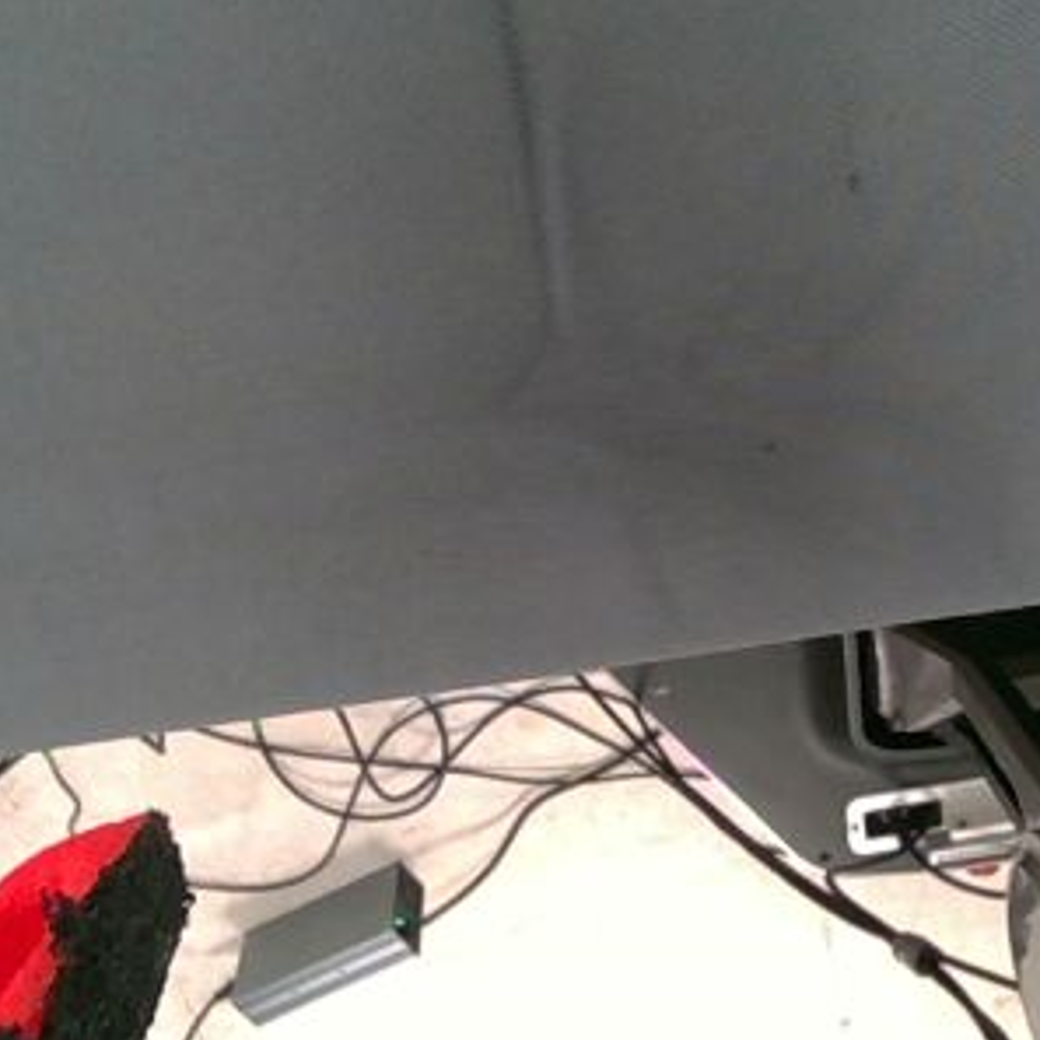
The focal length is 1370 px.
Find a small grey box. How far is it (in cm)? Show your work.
Position in the image: (341, 936)
Opposite edges: (232, 986), (420, 901)
Apparent size = sqrt((420 - 232)^2 + (986 - 901)^2) = 206 px
Real size: about 22.4 cm
Depth = focal length * real size / apparent size = 1370 * 22.4 / 206 = 149.0 cm
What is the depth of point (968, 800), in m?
1.020
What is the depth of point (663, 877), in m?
1.496
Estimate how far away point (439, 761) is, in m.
1.385
